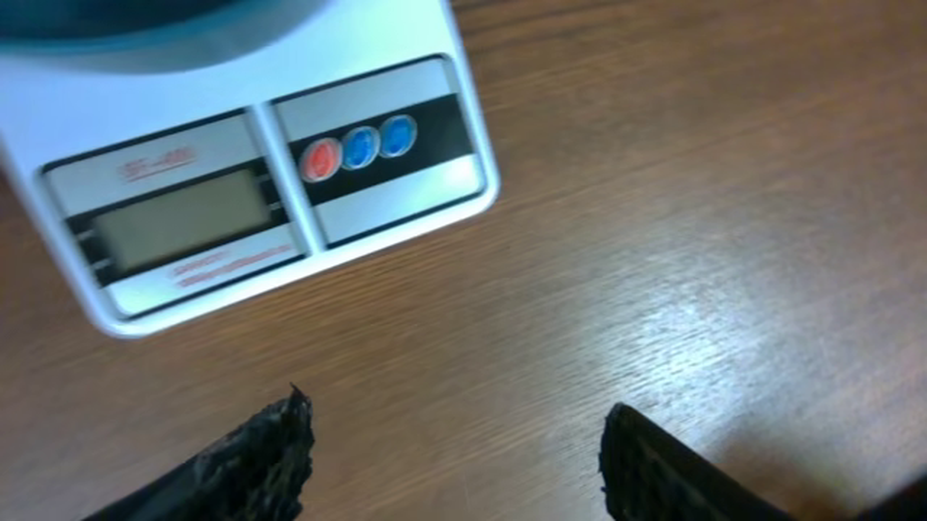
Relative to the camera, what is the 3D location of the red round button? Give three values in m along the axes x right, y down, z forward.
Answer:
-0.052, -0.035, 0.171
